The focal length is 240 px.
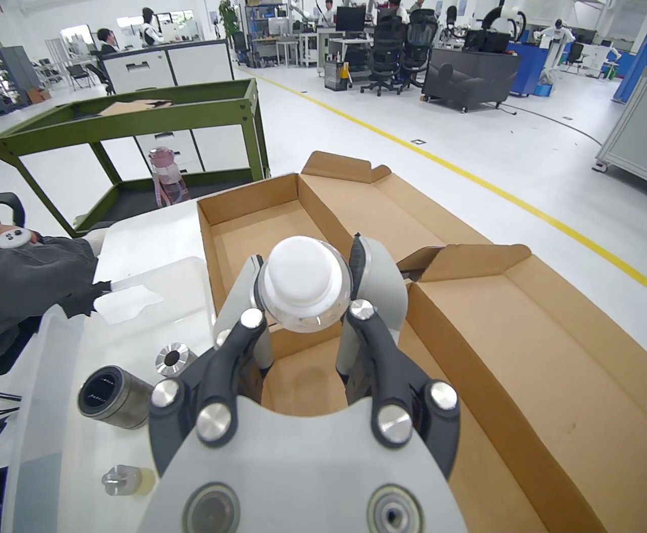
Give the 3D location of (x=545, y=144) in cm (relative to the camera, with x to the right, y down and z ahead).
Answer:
(225.0, -107.7, 218.3)

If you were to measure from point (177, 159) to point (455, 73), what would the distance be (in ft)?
10.176

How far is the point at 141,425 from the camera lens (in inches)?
10.48

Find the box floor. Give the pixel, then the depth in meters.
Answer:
(465, 464), 0.222 meters

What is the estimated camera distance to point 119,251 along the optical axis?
0.489 m

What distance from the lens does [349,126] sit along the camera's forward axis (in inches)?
101.30

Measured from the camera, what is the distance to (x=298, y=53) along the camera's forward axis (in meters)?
4.977

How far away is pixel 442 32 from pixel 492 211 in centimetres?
313.3

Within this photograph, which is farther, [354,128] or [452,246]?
[354,128]

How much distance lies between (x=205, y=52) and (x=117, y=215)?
4.161ft

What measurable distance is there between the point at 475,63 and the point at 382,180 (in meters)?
3.081

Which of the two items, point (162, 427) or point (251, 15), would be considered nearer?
point (162, 427)

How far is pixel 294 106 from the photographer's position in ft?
10.458

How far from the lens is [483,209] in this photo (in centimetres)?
144.0

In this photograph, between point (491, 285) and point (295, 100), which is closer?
point (491, 285)

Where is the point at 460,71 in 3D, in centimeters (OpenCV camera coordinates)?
(165.6, -208.5, 260.7)

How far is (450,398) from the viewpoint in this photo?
0.066 m

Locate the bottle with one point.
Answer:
(306, 288)

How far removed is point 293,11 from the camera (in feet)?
14.944
